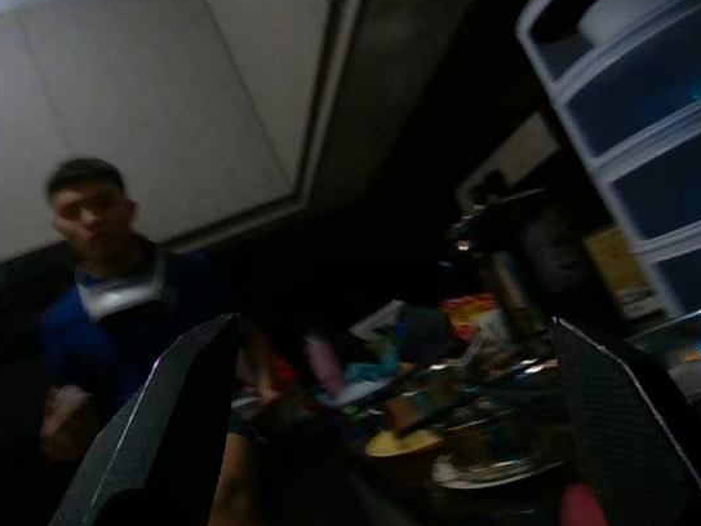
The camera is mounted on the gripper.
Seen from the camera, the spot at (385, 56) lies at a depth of 962 millimetres.
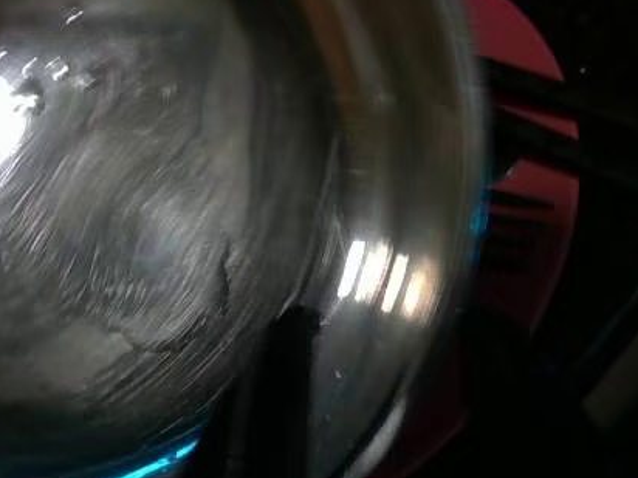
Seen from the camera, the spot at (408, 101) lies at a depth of 120 millimetres.
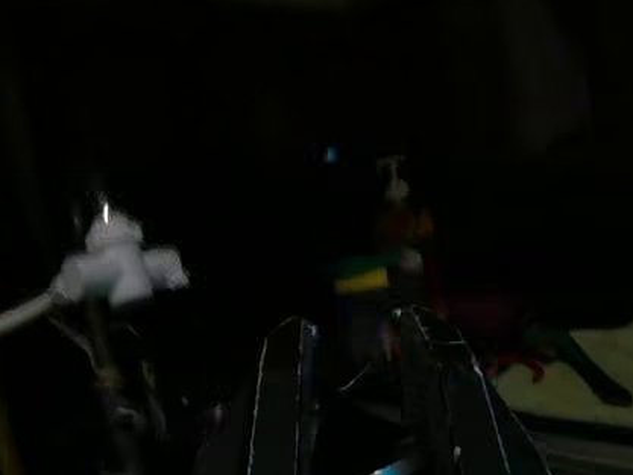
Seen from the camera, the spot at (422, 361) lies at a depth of 92 millimetres.
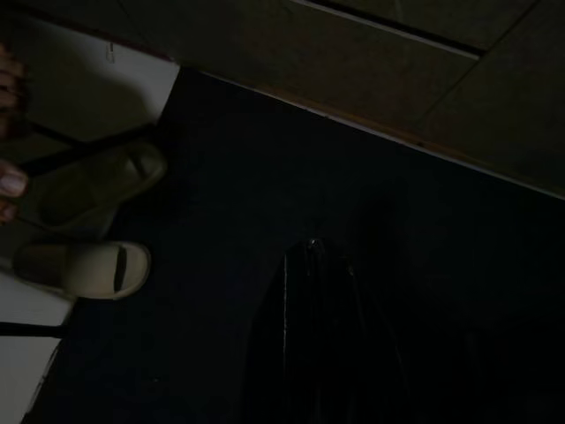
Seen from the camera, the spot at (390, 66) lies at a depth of 471 millimetres.
